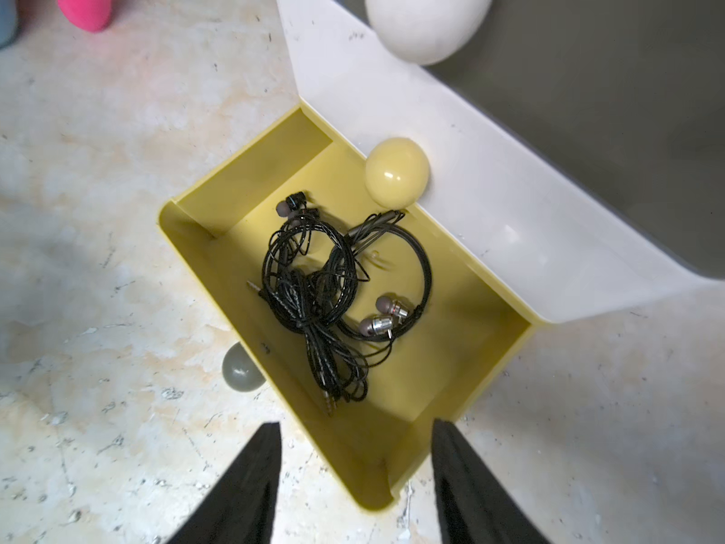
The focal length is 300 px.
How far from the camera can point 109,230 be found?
238mm

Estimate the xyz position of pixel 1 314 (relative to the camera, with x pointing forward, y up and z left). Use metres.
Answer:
(0.219, -0.030, 0.275)

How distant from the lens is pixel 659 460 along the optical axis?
0.204 metres

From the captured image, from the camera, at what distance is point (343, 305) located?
0.680ft

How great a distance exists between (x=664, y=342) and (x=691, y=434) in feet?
0.176

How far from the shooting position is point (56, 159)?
0.839 feet

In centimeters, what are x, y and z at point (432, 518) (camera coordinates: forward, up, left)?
(19.2, -14.0, -4.2)

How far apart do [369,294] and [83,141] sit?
0.290 m

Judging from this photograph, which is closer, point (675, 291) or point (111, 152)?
point (675, 291)

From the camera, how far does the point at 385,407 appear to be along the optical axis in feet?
0.672

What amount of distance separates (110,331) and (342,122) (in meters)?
0.218

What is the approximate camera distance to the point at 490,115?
9.4 centimetres

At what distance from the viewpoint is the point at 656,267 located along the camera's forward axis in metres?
0.092

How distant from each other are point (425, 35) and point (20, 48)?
0.461 m

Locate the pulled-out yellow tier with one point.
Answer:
(373,490)

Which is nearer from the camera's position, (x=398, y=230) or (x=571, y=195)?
(x=571, y=195)

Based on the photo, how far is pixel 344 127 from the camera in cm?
15.8

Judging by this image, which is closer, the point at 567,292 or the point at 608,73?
the point at 608,73
